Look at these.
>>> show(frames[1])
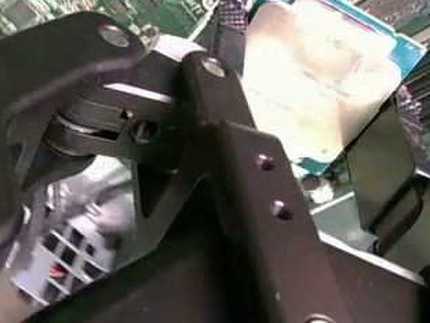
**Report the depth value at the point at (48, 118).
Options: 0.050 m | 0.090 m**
0.090 m

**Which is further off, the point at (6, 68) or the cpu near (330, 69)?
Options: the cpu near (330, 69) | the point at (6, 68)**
the cpu near (330, 69)

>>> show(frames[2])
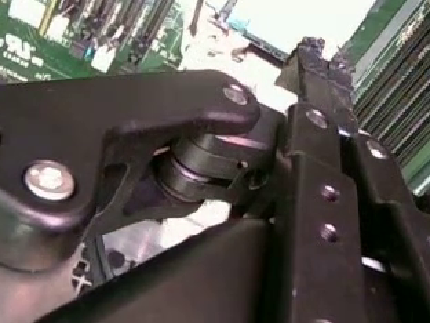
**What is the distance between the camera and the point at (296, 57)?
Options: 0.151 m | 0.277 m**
0.151 m

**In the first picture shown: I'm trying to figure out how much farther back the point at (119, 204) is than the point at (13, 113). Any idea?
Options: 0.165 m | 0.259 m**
0.259 m

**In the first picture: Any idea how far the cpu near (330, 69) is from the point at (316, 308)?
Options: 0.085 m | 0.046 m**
0.085 m

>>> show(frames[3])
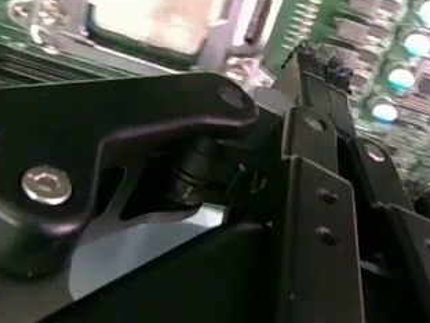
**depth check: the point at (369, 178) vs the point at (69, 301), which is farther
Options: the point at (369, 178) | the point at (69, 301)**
the point at (369, 178)

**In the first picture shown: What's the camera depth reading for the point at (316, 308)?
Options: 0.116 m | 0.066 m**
0.066 m

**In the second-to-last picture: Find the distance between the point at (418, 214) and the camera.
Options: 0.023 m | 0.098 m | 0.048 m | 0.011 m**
0.098 m

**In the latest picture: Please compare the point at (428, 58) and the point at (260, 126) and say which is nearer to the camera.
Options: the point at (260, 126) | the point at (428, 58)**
the point at (260, 126)

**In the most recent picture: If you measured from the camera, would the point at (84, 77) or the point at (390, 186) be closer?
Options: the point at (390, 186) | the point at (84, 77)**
the point at (390, 186)

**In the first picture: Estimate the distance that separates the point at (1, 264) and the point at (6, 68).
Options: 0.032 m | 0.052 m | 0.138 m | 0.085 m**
0.032 m

